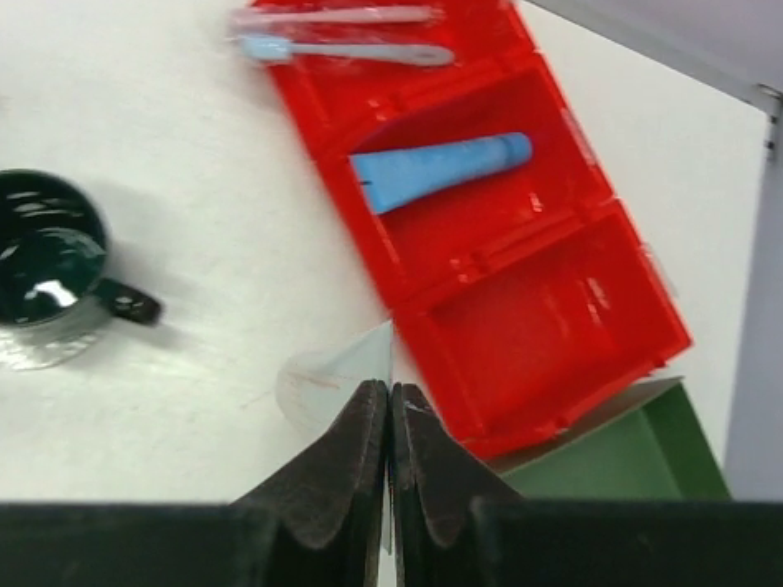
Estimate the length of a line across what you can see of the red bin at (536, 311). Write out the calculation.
Actual size ≈ 17.8 cm
Opposite edges: (353, 236), (571, 116)
Size in pixels = sqrt((571 - 353)^2 + (236 - 116)^2) = 249 px
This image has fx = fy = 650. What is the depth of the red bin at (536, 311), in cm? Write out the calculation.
Distance from the camera = focal length * actual size / size in pixels = 650 * 17.8 / 249 = 46.5 cm
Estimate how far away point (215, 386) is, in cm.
44.5
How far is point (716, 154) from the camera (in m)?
0.600
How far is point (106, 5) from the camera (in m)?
0.471
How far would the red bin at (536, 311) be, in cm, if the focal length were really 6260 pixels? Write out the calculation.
Distance from the camera = focal length * actual size / size in pixels = 6260 * 17.8 / 249 = 447.5 cm
